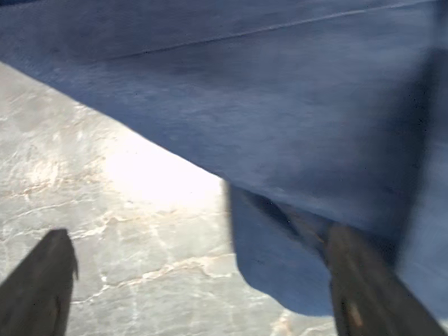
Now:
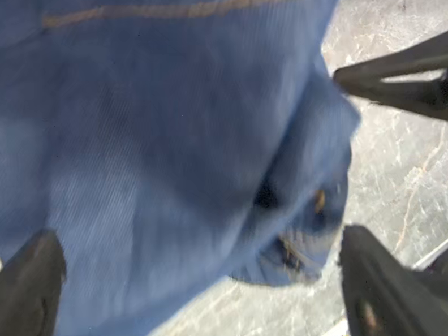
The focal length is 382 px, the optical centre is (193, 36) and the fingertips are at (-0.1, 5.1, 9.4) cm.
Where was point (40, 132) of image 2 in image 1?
[391, 100]
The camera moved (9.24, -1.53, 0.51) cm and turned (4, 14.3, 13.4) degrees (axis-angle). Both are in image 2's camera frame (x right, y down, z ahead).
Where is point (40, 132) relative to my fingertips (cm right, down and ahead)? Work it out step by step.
Same point in image 1: (391, 100)
Lens distortion: small
Corrected for the turn = (391, 100) rotated by (-4, -14.3, -13.4) degrees = (295, 87)
Disparity in x = 295 - 40 = 255 px
Pixels from centre = 295 - 193 = 102 px
Depth = (focal length · move right - pixels from centre · move ahead) / disparity = (382 · 9.24 - 102 · 0.51) / 255 = (3529.68 - 52.02) / 255 = 3477.66 / 255 = 13.6 cm
Right of the camera ≈ -5.4 cm
Down from the camera ≈ 3.2 cm
Offset = (right, down, depth) - fingertips = (-5.4, 3.2, 13.6) - (-0.1, 5.1, 9.4) = (-5.3, -1.9, 4.2) cm
If I closed now, would that point be between the fingertips? no
